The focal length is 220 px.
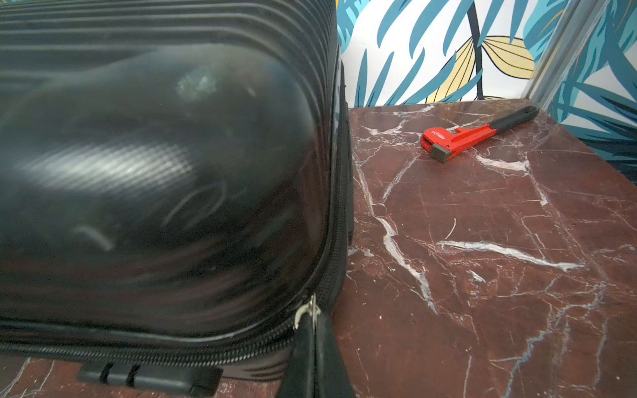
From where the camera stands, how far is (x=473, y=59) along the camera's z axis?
0.447 metres

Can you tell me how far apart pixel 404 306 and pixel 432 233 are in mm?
92

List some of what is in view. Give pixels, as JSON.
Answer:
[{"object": "zipper track", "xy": [206, 352]}]

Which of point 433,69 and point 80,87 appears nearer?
point 80,87

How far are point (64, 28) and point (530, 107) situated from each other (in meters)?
0.572

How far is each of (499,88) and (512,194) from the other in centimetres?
31.4

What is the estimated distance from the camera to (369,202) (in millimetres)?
307

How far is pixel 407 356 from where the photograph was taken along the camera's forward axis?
0.189 metres

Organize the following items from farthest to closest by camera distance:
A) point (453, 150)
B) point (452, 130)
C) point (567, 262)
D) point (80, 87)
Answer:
point (452, 130) → point (453, 150) → point (567, 262) → point (80, 87)

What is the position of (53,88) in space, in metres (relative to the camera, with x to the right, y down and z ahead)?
(-0.075, -0.029, 0.064)

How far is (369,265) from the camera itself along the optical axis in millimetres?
246

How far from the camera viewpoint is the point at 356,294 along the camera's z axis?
8.92 inches

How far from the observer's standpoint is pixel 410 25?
1.392ft

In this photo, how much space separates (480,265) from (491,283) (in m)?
0.018

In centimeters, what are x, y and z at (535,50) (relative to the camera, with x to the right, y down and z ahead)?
(42.6, -26.1, 42.6)

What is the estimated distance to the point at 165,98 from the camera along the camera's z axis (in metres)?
0.062

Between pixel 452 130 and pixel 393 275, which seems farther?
pixel 452 130

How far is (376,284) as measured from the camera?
0.231m
